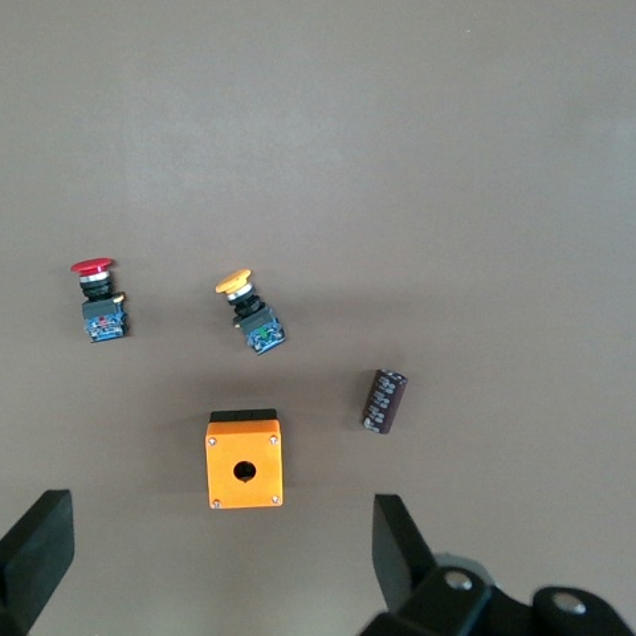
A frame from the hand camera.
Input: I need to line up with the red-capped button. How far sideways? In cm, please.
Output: left 14.4 centimetres
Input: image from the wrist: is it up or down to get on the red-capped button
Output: up
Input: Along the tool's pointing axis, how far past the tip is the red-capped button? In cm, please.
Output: approximately 33.4 centimetres
